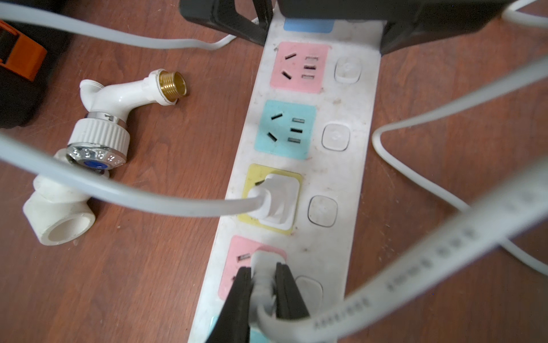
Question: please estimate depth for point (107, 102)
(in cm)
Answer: 16 cm or so.

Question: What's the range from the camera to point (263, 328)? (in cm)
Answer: I'd estimate 7 cm.

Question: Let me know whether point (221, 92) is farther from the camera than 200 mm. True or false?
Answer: false

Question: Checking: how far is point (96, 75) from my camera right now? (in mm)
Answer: 203 mm.

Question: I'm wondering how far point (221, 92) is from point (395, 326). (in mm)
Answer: Straight line: 199 mm.

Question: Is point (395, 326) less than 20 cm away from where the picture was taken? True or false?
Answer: true

